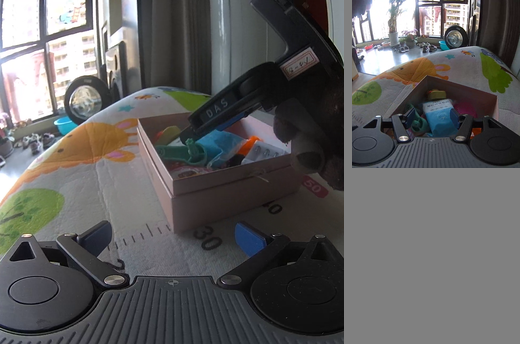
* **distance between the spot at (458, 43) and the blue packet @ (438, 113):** 1644 mm.
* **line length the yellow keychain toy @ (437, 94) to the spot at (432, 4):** 2602 mm.
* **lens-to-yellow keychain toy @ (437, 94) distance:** 228 mm.
